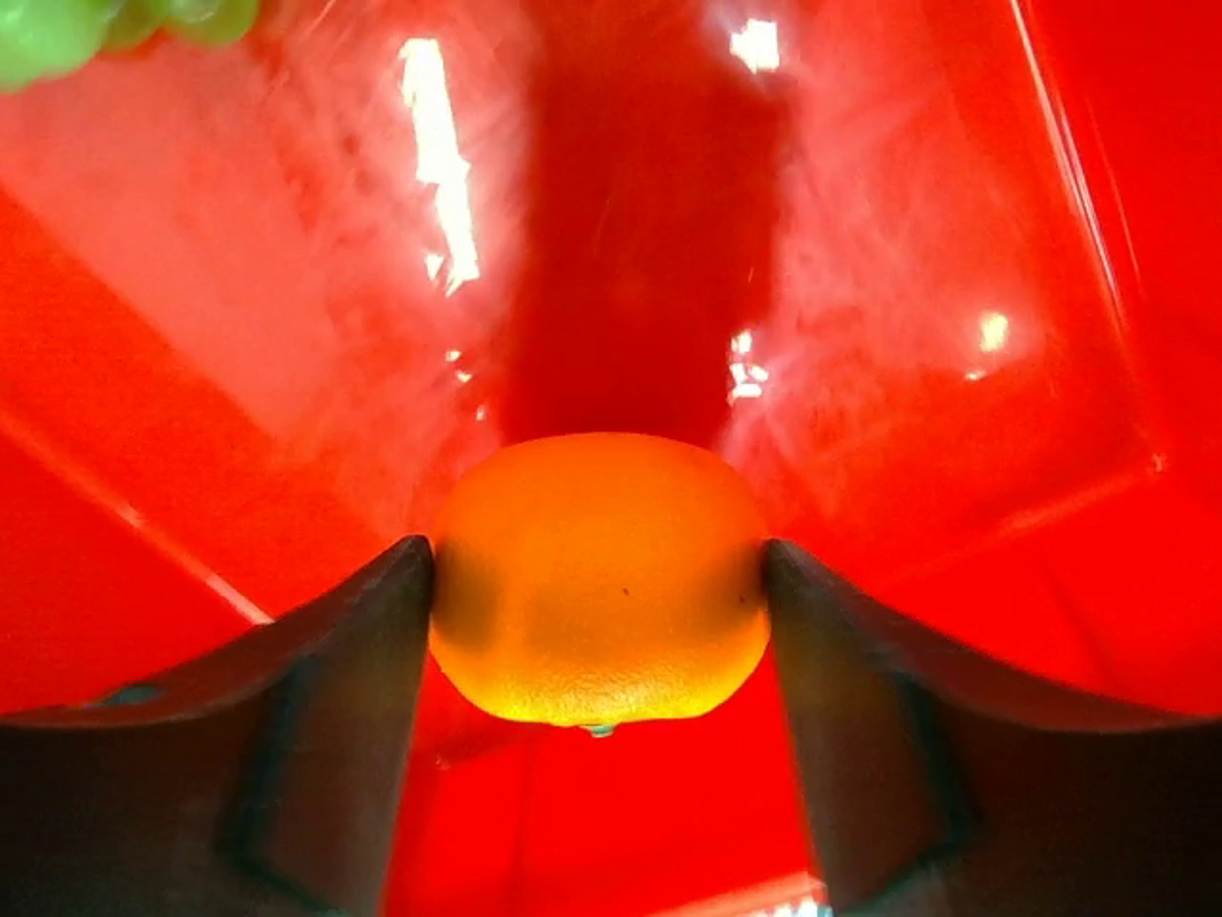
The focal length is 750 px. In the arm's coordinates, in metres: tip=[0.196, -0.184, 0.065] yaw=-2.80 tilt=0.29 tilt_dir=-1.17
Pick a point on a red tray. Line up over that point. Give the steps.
Red tray: at (917, 285)
Where the gripper would land: (604, 562)
Offset right in the picture ≈ 0.069 m
Offset up in the picture ≈ 0.041 m
Picture right, in the arm's axes = (cos(yaw), sin(yaw)) = (cos(-2.80), sin(-2.80)) = (-0.942, -0.335)
Picture up, in the arm's axes = (-sin(yaw), cos(yaw)) = (0.335, -0.942)
Move = offset right × picture right + offset up × picture up = 0.069 × (-0.942, -0.335) + 0.041 × (0.335, -0.942) = (-0.051, -0.062) m
Goal = tip + move = (0.196, -0.184) + (-0.051, -0.062) = (0.145, -0.246) m
Distance to move = √((-0.051)² + (-0.062)²) = 0.080 m
Already lined up (within 0.02 m)? 0.080 ≥ 0.02, so no
